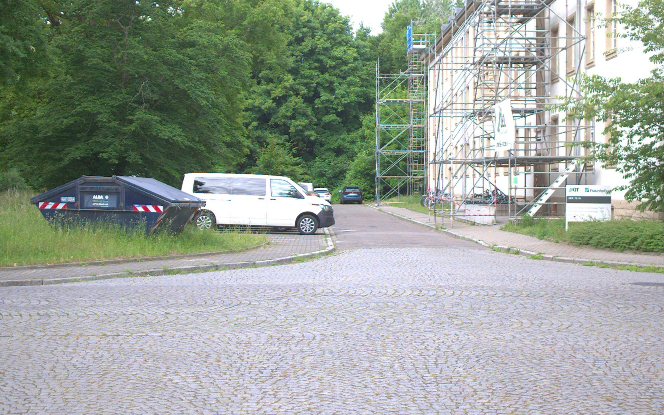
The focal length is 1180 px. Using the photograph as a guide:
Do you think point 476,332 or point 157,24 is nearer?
point 476,332

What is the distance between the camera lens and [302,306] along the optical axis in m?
14.6

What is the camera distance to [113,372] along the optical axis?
959 cm

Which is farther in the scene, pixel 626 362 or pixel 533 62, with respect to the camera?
pixel 533 62

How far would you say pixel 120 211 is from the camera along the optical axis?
25860mm

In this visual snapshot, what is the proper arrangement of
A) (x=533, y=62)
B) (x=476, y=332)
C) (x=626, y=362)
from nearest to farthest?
(x=626, y=362)
(x=476, y=332)
(x=533, y=62)

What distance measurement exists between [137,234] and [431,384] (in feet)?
55.2

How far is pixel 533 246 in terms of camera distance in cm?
2941

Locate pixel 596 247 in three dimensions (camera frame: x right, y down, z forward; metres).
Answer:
(6.41, 1.05, 28.48)

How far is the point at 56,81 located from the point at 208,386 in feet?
153

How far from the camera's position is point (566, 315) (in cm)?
1389

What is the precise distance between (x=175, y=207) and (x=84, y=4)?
4089cm

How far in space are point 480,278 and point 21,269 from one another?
337 inches

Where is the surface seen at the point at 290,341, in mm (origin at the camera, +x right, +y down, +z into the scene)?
(-375, 1302, 11228)

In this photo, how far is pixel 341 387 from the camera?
8926 mm

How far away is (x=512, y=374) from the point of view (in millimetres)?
9441

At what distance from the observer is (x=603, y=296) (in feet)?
52.8

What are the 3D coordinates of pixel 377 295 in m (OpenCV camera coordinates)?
(0.63, 1.22, 15.74)

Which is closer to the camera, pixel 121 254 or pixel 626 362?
pixel 626 362

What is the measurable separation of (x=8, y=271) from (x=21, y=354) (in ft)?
36.7

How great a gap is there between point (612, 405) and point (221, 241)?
19012 mm

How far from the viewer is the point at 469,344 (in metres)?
11.3

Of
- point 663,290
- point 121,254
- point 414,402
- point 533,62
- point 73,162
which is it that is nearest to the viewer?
point 414,402
